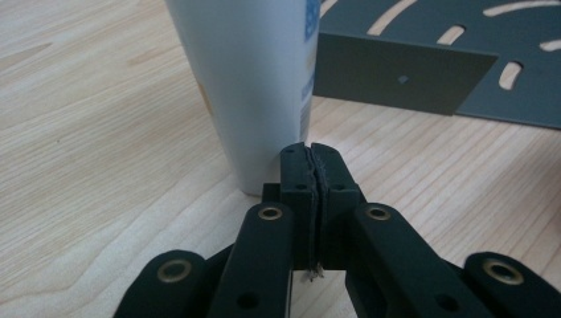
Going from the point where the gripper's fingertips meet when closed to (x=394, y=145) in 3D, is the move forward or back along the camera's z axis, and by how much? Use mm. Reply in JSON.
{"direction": "forward", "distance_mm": 29}

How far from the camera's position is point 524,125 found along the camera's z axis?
146 mm

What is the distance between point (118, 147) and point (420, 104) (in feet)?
0.518

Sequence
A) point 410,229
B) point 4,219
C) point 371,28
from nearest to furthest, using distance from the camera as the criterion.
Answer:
point 410,229, point 4,219, point 371,28

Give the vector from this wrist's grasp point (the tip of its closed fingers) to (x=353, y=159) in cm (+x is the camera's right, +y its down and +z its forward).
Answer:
(2.6, -0.7, 2.6)

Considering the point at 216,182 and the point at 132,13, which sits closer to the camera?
the point at 216,182

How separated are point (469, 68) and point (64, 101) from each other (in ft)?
0.696

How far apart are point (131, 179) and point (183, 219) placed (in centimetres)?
3.5

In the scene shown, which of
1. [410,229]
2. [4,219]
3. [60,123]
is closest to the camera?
[410,229]

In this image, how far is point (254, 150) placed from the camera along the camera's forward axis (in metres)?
0.087

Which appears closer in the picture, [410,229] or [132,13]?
[410,229]

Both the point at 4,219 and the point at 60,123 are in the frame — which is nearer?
the point at 4,219

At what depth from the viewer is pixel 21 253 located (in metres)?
0.124

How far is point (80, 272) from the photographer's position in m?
0.119

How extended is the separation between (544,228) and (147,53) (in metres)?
0.228

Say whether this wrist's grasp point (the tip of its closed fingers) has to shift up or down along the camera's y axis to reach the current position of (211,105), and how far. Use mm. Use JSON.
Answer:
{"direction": "up", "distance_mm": 23}

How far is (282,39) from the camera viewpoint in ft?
0.207

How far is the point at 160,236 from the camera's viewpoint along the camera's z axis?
0.410 ft

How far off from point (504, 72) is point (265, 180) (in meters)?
0.158

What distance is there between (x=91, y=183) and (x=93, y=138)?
0.028m

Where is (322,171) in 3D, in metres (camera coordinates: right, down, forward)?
(0.012, 0.004, 0.085)

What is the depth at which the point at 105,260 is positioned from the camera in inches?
4.75

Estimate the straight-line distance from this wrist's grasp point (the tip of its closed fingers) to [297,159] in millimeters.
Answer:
27

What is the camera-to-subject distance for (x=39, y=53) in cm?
18.7

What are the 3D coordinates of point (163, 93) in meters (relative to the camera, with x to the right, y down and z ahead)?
(-0.068, -0.038, 0.166)

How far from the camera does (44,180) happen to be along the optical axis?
0.462 ft

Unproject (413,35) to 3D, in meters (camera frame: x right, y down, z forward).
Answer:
(0.084, -0.079, 0.182)
